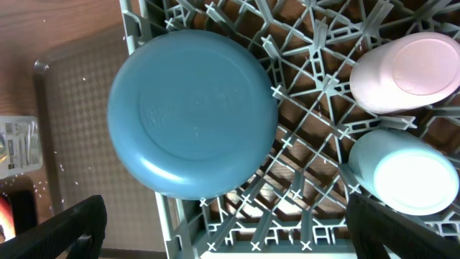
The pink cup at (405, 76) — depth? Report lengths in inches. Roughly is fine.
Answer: Around 7 in.
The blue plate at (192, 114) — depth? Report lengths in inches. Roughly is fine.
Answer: Around 9 in.
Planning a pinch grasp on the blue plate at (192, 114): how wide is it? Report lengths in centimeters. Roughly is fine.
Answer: Around 18 cm.
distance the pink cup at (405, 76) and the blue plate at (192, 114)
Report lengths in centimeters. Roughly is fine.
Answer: Around 19 cm.
